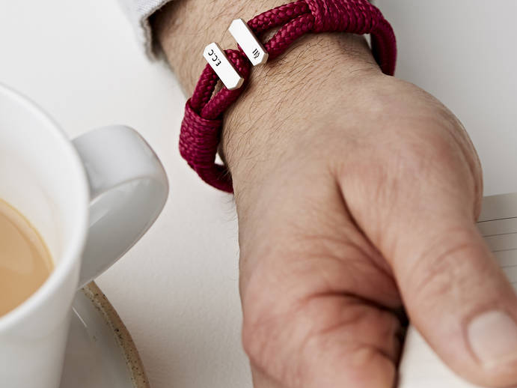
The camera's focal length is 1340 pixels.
Q1. Pick the farther one: the bracelet at (258, 53) or the mug handle at (118, 195).
A1. the bracelet

Q2. Is the spot at (316, 24) more distant from the camera than 200 mm? (yes/no)
A2. yes

Q3. Distance from camera to the spot at (383, 143): does it exceed 640 mm? (yes/no)
A3. no

Q4. How far does the camera sit from the spot at (328, 6)?
A4. about 453 mm

